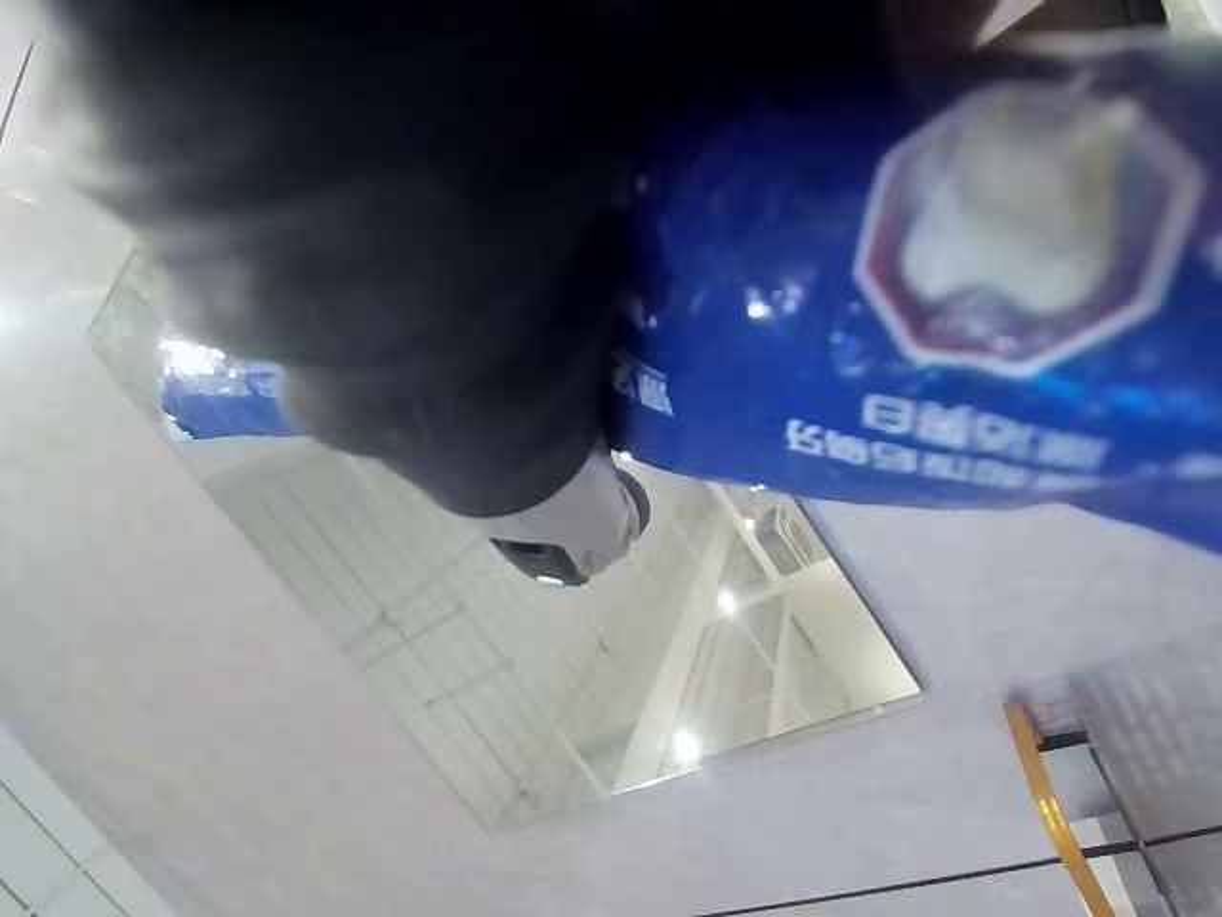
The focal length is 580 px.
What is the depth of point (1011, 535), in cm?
43.2
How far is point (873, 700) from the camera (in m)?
0.512
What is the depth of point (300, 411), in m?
0.060
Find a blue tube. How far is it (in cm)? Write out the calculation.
Location: (955, 381)
Endpoints: (916, 88), (916, 505)
Apparent size = 505 - 88 = 417 px
True size ≈ 4.2 cm
Distance from the camera = focal length × true size / apparent size = 580 × 4.2 / 417 = 5.8 cm
